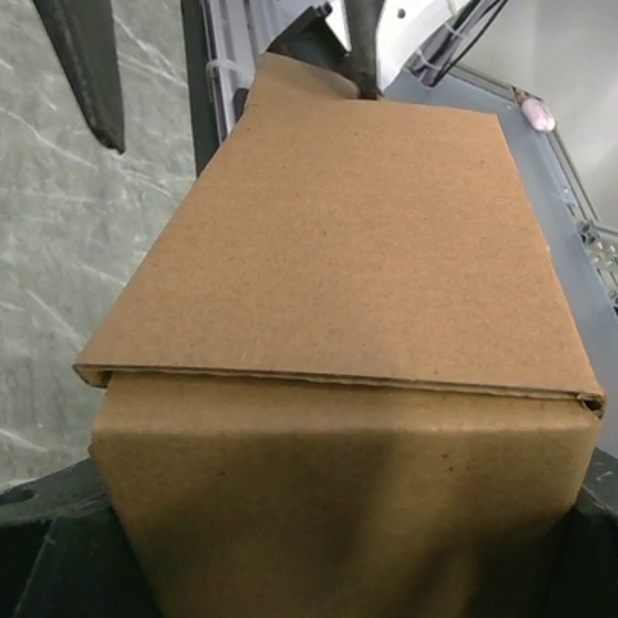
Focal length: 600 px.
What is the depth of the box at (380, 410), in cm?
7.0
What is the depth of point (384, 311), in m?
0.077
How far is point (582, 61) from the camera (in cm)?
103.3
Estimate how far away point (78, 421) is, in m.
0.358
